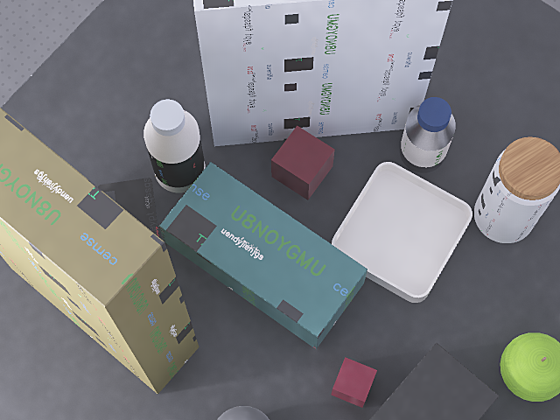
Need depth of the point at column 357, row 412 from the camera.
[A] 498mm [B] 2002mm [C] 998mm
[C]
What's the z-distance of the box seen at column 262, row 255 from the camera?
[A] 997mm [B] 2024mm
[A]
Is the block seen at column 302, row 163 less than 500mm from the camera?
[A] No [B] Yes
[A]
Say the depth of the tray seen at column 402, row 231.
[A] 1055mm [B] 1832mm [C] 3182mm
[A]
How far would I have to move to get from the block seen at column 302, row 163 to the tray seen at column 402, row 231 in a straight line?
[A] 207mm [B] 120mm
[B]
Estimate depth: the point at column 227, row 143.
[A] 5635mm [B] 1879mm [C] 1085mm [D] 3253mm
[C]
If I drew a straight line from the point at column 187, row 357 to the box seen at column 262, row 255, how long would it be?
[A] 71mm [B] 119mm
[B]
